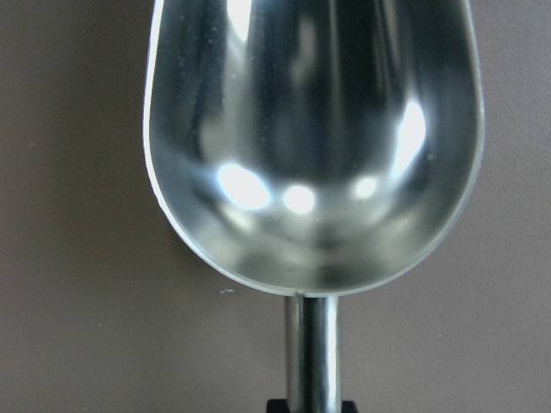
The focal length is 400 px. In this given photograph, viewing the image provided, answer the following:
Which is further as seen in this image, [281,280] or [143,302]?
[143,302]

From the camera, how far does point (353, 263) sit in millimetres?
124

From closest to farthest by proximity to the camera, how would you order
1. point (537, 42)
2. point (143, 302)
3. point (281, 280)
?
point (281, 280) → point (537, 42) → point (143, 302)

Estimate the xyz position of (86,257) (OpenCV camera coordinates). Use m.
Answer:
(-0.080, 0.022, 0.167)

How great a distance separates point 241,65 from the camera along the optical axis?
0.427 ft

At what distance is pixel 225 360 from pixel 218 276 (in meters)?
0.041

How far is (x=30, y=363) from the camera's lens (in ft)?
0.589

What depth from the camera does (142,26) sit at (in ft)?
0.474

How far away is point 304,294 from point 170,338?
9.2cm

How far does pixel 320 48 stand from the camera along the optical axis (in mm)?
130

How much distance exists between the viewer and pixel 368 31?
5.00 inches

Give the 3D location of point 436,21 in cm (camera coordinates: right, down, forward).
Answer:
(5.0, -5.8, 12.5)

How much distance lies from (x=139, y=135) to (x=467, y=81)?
118mm

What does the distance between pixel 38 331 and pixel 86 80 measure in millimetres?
112

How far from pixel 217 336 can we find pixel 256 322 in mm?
19

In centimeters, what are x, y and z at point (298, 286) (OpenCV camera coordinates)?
(0.6, 2.3, 11.4)

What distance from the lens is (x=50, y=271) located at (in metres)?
0.168

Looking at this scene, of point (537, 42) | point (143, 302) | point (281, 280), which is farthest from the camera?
point (143, 302)

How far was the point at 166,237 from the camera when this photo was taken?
0.165 metres

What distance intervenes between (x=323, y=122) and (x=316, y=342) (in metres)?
0.070

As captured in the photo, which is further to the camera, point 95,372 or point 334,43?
point 95,372

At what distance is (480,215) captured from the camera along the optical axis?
16.4cm

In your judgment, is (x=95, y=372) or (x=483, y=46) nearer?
(x=483, y=46)
